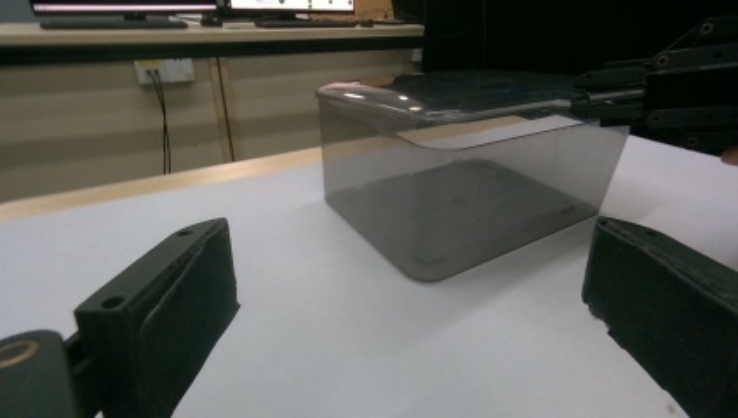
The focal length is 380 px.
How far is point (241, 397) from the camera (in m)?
0.185
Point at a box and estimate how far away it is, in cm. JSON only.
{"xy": [467, 169], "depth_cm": 22.8}
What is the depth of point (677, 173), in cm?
44.8
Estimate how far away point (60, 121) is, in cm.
114.5
